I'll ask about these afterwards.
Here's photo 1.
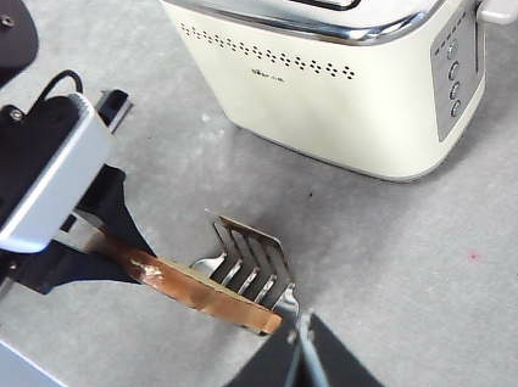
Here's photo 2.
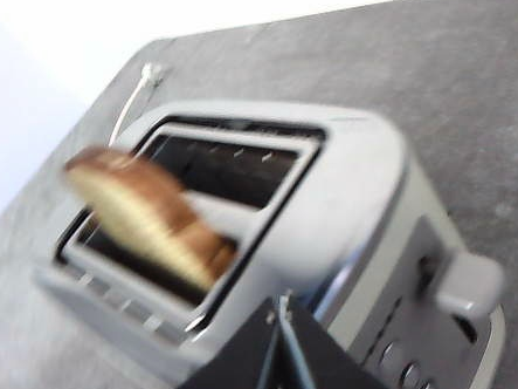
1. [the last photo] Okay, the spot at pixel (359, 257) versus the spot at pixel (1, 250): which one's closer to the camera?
the spot at pixel (359, 257)
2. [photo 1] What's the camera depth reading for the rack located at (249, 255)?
approx. 48.9 centimeters
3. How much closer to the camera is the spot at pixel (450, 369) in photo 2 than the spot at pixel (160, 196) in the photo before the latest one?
31.3 centimeters
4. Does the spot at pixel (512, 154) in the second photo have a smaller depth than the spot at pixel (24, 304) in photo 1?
yes
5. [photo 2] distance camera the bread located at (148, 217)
approx. 24.0 centimeters
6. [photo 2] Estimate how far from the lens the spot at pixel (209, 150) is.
approx. 31.0 centimeters
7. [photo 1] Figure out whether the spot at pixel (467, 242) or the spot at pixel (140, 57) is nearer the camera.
the spot at pixel (467, 242)
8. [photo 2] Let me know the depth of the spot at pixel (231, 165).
approx. 28.6 centimeters
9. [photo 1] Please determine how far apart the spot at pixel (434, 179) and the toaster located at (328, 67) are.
approx. 15.7 centimeters
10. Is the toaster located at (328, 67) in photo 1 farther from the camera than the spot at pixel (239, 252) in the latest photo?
yes
